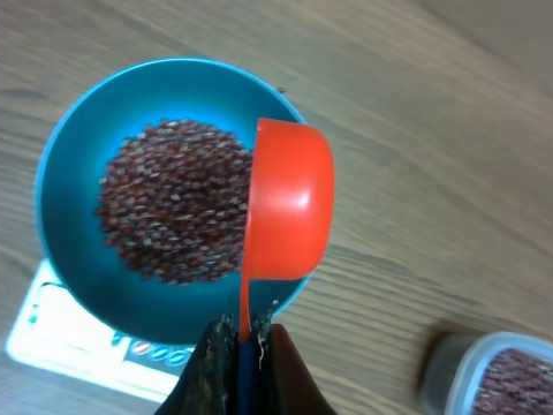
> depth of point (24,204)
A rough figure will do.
I'd estimate 27 centimetres.
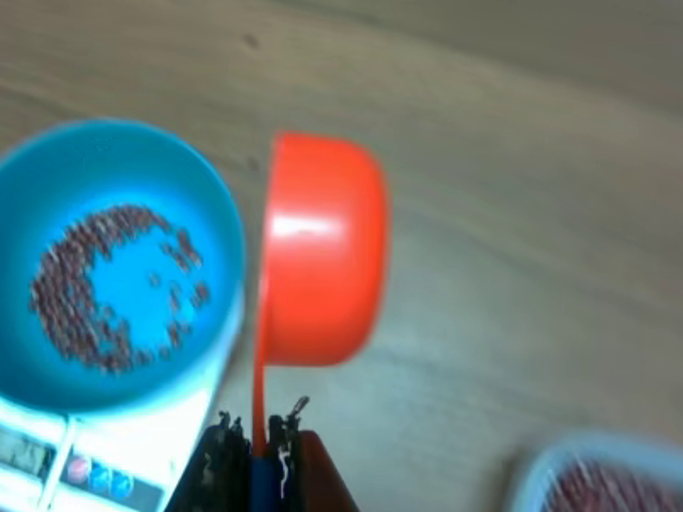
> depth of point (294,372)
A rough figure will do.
I'd estimate 37 centimetres.
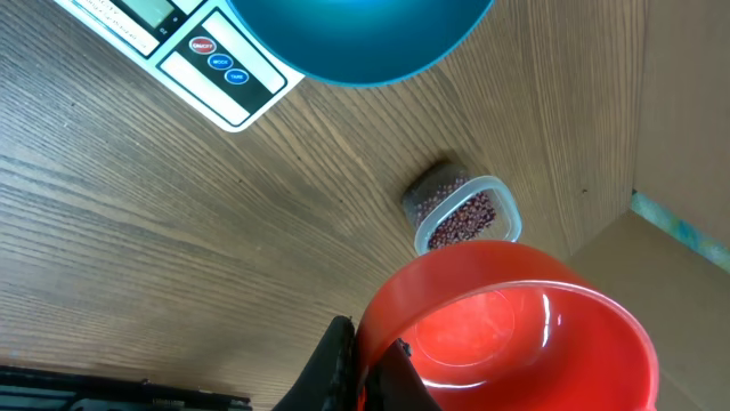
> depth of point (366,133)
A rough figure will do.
I'd estimate 36 centimetres.
